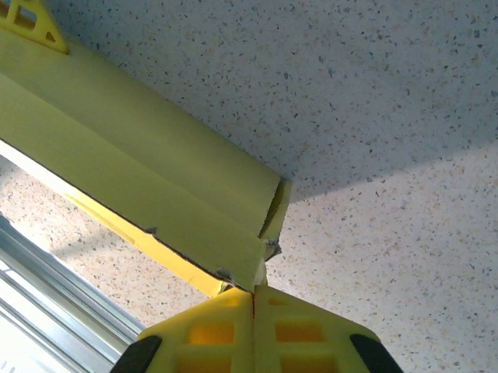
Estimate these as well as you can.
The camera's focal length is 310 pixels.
how much to move the arm left or right and up or down so it lines up with the box near x=141, y=179
Use metres. Reply in plain English.
You point straight at the box near x=141, y=179 after moving 0.039 metres left and 0.029 metres up.

What forward advance puts the fingertips level with the box near x=141, y=179 (metres)? Reply in plain English.
Along the gripper's pointing direction, the box near x=141, y=179 lies ahead of the fingertips by 0.027 metres.

